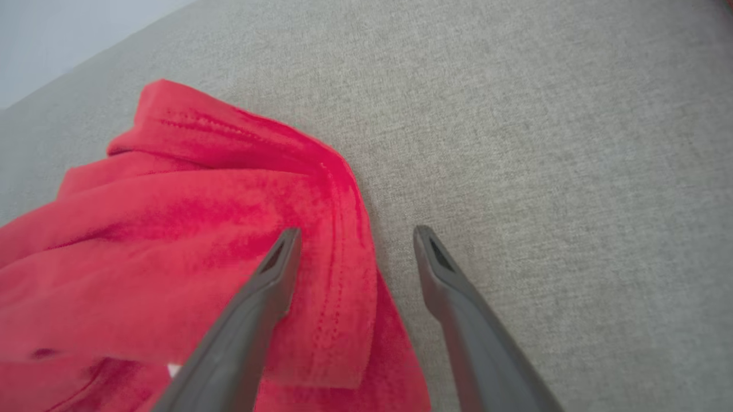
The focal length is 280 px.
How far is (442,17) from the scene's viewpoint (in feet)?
0.51

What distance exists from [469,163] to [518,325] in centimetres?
7.0

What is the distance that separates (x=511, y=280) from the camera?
0.11 meters

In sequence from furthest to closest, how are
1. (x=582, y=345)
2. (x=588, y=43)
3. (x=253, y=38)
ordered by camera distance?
1. (x=253, y=38)
2. (x=588, y=43)
3. (x=582, y=345)

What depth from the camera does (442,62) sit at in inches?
5.71

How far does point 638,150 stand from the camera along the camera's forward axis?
10.9cm

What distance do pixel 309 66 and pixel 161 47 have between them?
6.97 inches

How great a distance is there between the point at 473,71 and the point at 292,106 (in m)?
0.10

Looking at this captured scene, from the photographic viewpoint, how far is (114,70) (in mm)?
253

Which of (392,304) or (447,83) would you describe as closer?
(392,304)

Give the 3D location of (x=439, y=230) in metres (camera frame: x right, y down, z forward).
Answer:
(0.031, 0.001, 0.120)

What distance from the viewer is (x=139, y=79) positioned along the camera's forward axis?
0.23 m

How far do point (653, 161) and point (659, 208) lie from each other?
20 millimetres

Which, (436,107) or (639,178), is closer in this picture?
(639,178)

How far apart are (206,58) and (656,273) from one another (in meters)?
0.29

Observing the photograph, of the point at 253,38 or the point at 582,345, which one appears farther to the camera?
the point at 253,38

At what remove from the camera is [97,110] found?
230 mm

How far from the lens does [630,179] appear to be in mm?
107

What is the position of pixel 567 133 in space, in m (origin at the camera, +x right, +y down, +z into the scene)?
(0.086, -0.040, 0.118)

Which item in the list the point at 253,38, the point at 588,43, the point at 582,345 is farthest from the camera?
the point at 253,38

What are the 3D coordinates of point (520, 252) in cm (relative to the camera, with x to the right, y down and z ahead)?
(6.1, 1.0, 11.1)

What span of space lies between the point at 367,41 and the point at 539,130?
4.38 inches

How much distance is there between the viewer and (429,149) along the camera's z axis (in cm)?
13.2
